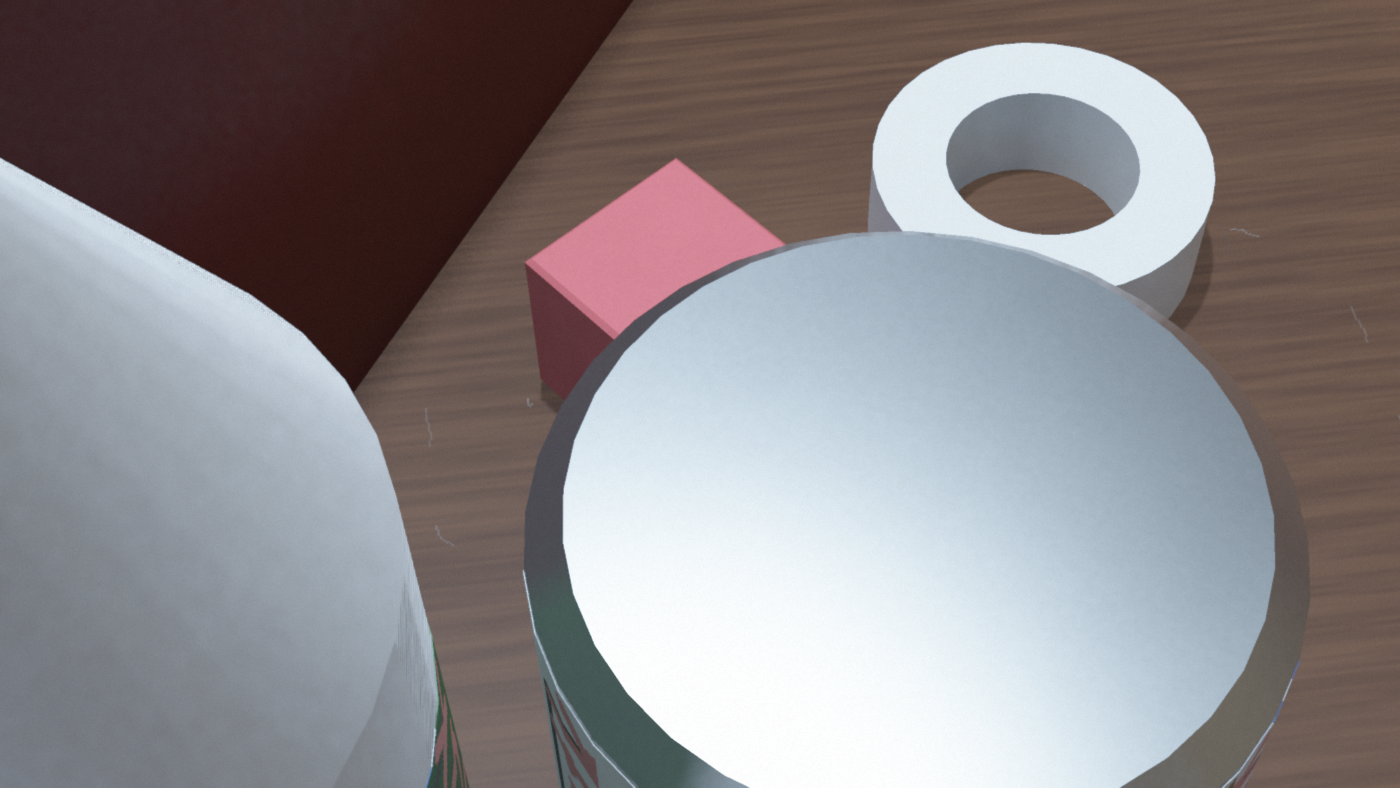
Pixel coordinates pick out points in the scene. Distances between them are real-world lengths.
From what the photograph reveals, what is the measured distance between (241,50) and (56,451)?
15.9 cm

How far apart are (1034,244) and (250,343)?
0.670 ft

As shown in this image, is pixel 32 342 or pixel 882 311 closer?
pixel 32 342

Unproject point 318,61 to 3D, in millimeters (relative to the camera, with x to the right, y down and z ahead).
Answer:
(-54, -47, 290)

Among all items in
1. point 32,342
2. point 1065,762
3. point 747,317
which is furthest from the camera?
point 747,317

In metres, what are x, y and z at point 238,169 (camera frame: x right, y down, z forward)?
(-0.063, -0.031, 0.280)

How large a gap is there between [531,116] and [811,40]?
0.186 feet

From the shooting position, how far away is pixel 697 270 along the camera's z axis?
31.1cm

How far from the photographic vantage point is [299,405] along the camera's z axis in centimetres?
14.5

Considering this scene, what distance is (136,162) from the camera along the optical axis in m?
0.257

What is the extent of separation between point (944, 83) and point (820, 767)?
19.8 centimetres

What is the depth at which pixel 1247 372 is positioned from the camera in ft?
1.105

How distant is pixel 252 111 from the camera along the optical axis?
0.278 meters

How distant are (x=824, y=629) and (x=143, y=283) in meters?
0.074

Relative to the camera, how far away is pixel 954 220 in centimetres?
33.3

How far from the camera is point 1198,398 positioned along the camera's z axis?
0.650 feet

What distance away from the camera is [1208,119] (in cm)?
37.1

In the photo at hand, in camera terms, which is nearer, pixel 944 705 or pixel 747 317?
pixel 944 705

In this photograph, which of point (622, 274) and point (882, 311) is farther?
point (622, 274)

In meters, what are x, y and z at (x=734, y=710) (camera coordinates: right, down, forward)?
(0.003, 0.028, 0.179)

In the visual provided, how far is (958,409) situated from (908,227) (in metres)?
0.137

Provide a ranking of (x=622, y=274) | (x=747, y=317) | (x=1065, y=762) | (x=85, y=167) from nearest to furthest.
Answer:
(x=1065, y=762), (x=747, y=317), (x=85, y=167), (x=622, y=274)

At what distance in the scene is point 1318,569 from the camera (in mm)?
314
